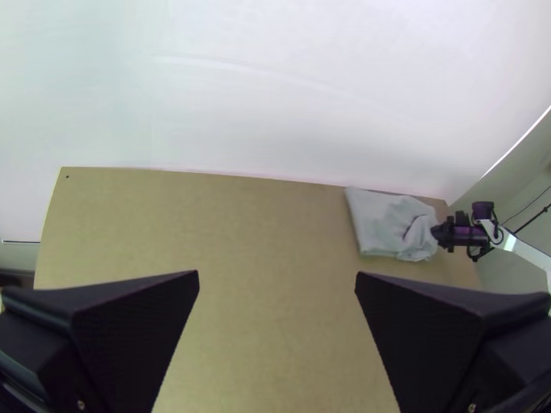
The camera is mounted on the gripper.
Prompt: How far off is the t-shirt @ 385,222 from whoever took this picture, in cm?
Response: around 66.9cm

Prompt: How far off is the point at 412,214 from whoever took this picture, in cm?
Response: around 73.8cm

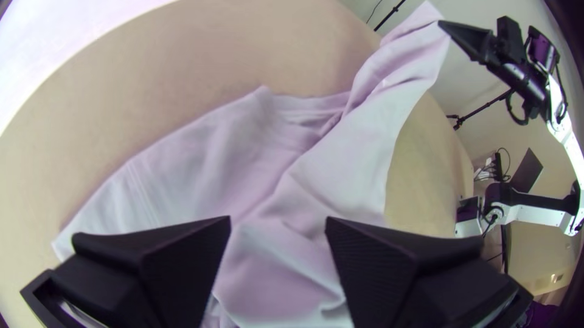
Prompt: How far off is the t-shirt @ 286,201 from whoever took this picture, in cm?
Response: around 17.8cm

Prompt: How far off is the point at 191,184 from whoever took this picture, in cm?
Response: around 16.7cm

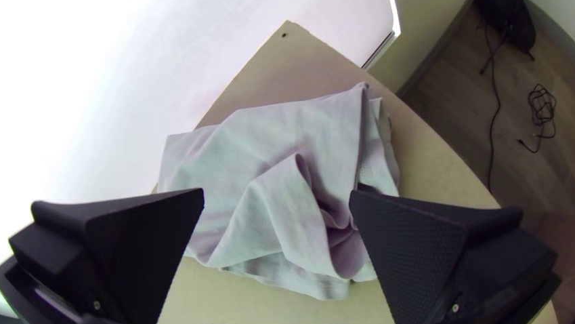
Prompt: How far off is the point at 298,240 from whoever took this picture, in cm?
Response: around 14.7cm

Prompt: How far off is the point at 448,100 from whoever took this picture, in cm?
Response: around 82.3cm

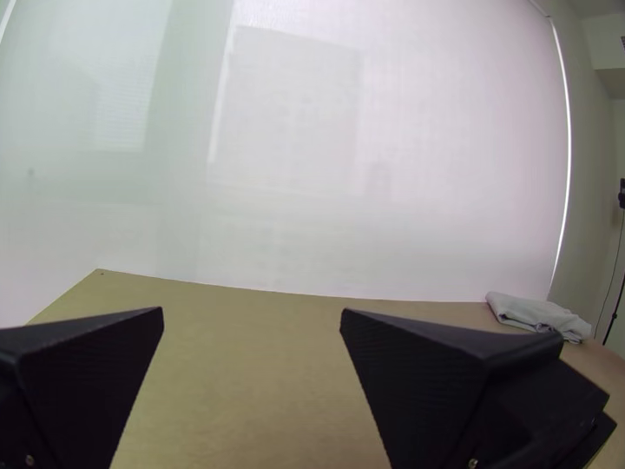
Prompt: How far off is the white blind @ 394,157 from whoever took this picture, in cm?
Response: around 61.5cm

Prompt: How far off is the point at 226,188 from whoever took this picture, in cm?
Response: around 52.8cm

